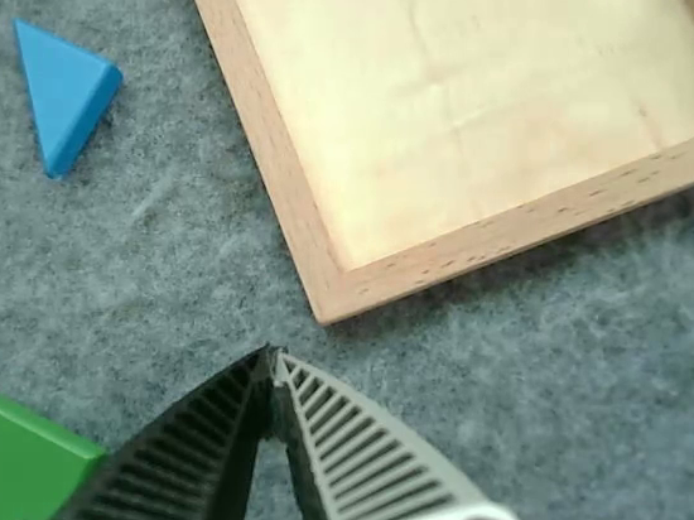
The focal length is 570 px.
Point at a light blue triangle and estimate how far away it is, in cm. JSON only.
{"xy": [62, 87], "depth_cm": 15.0}
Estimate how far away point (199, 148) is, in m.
0.151
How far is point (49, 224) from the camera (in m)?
0.154
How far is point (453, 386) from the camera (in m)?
0.132
